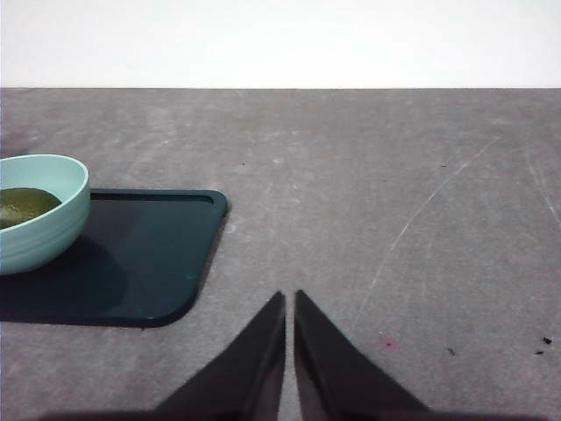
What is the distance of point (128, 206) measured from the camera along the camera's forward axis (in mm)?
377

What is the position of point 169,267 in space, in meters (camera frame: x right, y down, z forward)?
(-0.090, 0.044, 0.304)

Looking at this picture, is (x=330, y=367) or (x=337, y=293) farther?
(x=337, y=293)

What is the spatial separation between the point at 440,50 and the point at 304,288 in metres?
0.52

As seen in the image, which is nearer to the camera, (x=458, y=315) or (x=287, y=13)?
(x=458, y=315)

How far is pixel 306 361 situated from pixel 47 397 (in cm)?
19.9

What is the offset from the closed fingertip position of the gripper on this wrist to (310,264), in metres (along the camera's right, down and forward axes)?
(0.017, 0.013, 0.185)

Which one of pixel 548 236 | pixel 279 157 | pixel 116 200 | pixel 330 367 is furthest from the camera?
pixel 279 157

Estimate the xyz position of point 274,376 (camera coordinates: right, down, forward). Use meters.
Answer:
(-0.003, 0.040, 0.095)

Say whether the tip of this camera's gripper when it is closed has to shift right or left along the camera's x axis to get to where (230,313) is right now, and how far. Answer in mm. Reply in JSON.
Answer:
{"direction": "left", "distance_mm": 40}

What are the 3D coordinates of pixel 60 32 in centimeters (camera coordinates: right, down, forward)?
(-37.9, -29.6, 66.3)

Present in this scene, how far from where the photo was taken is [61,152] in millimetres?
487

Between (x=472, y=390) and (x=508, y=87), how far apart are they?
0.60 metres

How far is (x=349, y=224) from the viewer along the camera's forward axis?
35.0 cm

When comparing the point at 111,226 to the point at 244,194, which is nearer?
the point at 111,226

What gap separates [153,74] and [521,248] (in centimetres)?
62.1

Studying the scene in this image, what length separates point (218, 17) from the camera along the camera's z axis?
63.2 cm

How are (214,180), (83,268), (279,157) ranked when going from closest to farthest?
(83,268)
(214,180)
(279,157)

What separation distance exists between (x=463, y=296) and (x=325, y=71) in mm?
491

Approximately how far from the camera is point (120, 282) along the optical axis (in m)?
0.29

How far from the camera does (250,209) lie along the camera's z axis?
375 millimetres

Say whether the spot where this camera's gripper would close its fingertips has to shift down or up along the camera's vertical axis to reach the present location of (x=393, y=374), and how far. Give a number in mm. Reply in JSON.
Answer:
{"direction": "down", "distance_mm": 65}

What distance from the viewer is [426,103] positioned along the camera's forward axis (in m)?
0.61

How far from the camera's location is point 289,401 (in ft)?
0.70

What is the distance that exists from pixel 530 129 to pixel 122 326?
52.8cm

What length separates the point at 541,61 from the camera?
0.63 metres

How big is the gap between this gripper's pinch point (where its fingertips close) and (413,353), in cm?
14.9
